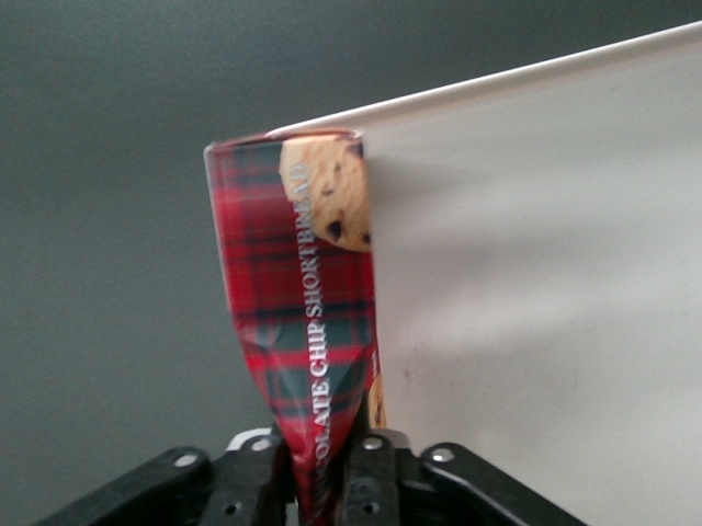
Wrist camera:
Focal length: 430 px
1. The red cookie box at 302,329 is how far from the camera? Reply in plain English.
About 114mm.
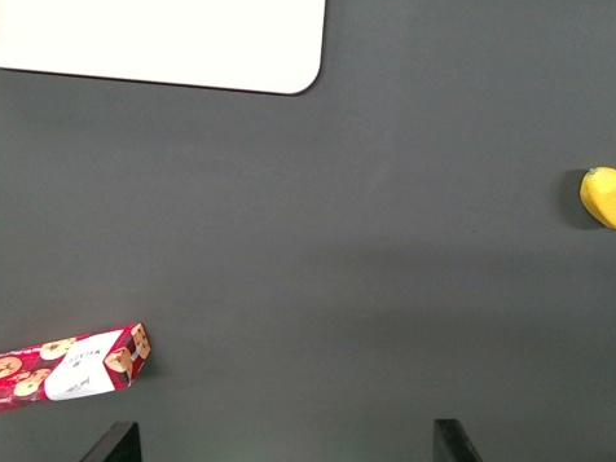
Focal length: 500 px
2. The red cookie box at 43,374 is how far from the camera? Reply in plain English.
About 593mm.
